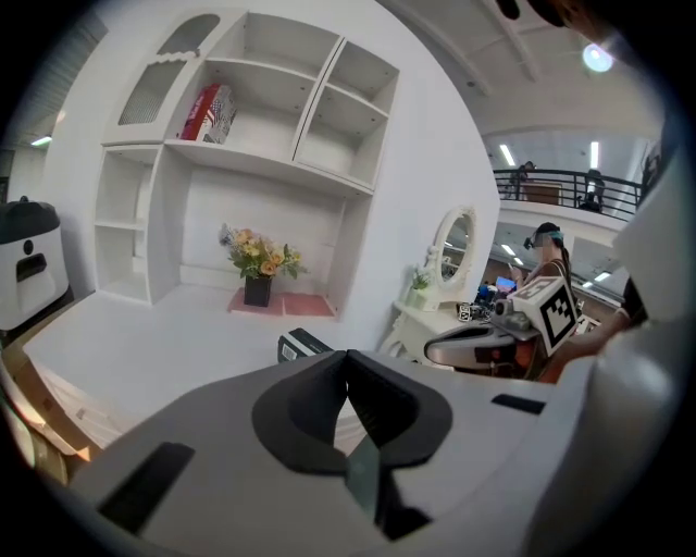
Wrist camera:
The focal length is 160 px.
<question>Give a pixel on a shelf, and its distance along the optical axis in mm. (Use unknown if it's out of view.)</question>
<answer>(262, 162), 425 mm</answer>
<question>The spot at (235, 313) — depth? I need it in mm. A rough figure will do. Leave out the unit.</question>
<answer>499</answer>
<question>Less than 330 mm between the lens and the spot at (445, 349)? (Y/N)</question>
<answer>Y</answer>
